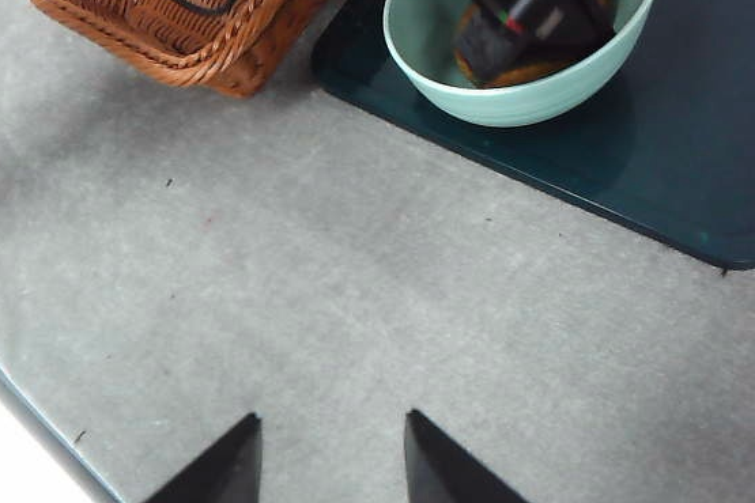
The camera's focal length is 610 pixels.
How far must the end effector move forward until its tips are level with the teal-green bowl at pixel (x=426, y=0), in centimetres? Roughly is fine. Leave out the unit.
Answer:
23
how to center the jaws on the teal-green bowl? left or right, up or down, how much
Use centimetres. Roughly is fine. Leave out the unit. Positive means left and up.
Answer:
[-5, 9]
